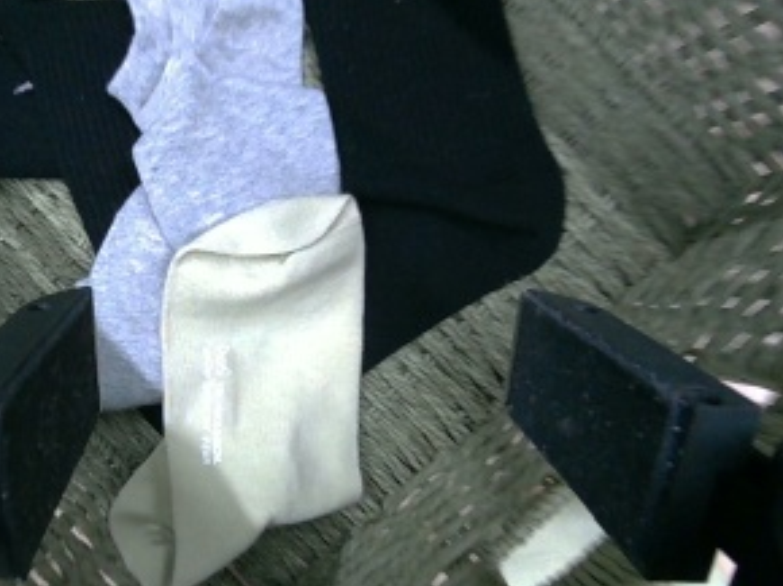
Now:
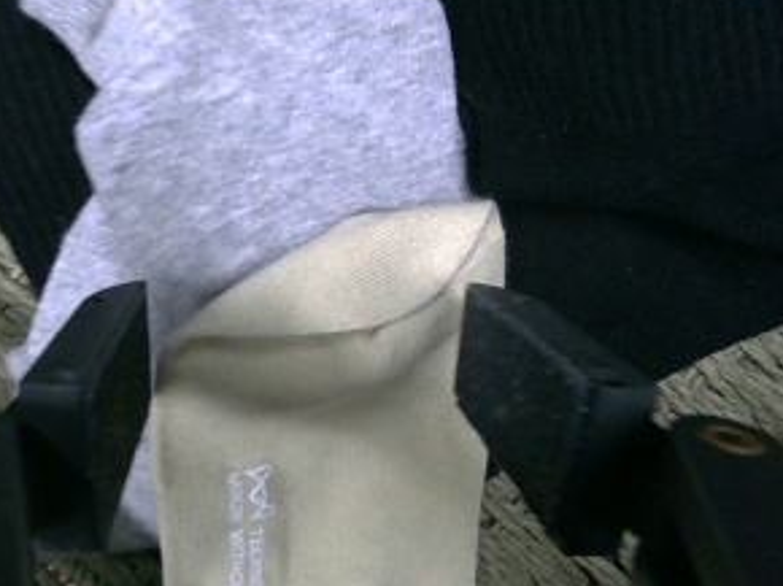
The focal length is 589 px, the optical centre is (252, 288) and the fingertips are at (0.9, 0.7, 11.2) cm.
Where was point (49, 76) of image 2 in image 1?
[116, 126]
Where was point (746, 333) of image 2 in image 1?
[506, 280]
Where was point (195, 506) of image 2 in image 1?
[184, 364]
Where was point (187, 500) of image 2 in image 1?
[180, 361]
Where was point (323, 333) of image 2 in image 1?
[255, 255]
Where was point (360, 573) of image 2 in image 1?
[281, 418]
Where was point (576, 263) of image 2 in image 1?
[405, 236]
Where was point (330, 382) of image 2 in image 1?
[261, 286]
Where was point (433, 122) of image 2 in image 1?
[322, 157]
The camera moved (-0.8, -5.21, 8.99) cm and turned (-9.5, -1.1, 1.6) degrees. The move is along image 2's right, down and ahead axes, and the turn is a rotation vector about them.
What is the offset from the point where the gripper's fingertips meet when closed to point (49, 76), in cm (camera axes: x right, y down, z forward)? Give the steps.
In image 1: (116, 126)
Lens distortion: small
Without the rotation = (116, 126) rotated by (9.5, 1.1, -1.6) degrees = (114, 20)
Shift in x = 114 − 49 = 65 px
Pixels from centre = 114 − 252 = -138 px
Depth = (focal length × move right − pixels from centre × move ahead) / shift = (589 × (-0.8) − (-138) × 8.99) / 65 = (-471.2 − (-1240.62)) / 65 = 769.42 / 65 = 11.8 cm
Right of the camera = (x − centre x) × depth / focal length = (49 − 252) × 11.8 / 589 = -4.1 cm
Down from the camera = (y − centre y) × depth / focal length = (76 − 288) × 11.8 / 589 = -4.2 cm
Offset = (right, down, depth) − fingertips = (-4.1, -4.2, 11.8) − (0.9, 0.7, 11.2) = (-5.0, -4.9, 0.6) cm
Is that point where the fingertips would close? no
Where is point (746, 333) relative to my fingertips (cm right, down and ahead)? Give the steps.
In image 1: (506, 280)
Lens distortion: small
Without the rotation = (506, 280) rotated by (9.5, 1.1, -1.6) degrees = (522, 173)
Shift in x = 522 − 746 = -224 px
Pixels from centre = 522 − 252 = 270 px
Depth = (focal length × move right − pixels from centre × move ahead) / shift = (589 × (-0.8) − 270 × 8.99) / (-224) = (-471.2 − 2427.3) / (-224) = -2898.5 / (-224) = 12.9 cm
Right of the camera = (x − centre x) × depth / focal length = (746 − 252) × 12.9 / 589 = 10.8 cm
Down from the camera = (y − centre y) × depth / focal length = (333 − 288) × 12.9 / 589 = 1.0 cm
Offset = (right, down, depth) − fingertips = (10.8, 1.0, 12.9) − (0.9, 0.7, 11.2) = (9.9, 0.3, 1.7) cm
Is that point where the fingertips would close? no
